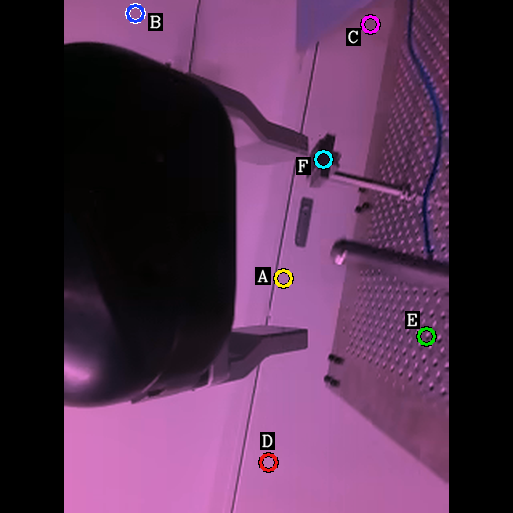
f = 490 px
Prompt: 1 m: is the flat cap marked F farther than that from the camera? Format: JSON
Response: {"estimate": false}

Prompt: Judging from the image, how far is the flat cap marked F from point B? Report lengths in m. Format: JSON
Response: {"estimate_m": 1.109}

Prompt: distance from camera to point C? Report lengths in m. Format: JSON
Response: {"estimate_m": 1.191}

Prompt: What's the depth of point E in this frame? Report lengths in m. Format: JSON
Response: {"estimate_m": 0.425}

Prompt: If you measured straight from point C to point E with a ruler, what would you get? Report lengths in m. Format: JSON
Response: {"estimate_m": 0.997}

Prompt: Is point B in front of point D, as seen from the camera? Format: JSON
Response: {"estimate": false}

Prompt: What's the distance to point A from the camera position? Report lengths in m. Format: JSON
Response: {"estimate_m": 1.140}

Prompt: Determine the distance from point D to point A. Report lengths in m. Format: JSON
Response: {"estimate_m": 0.428}

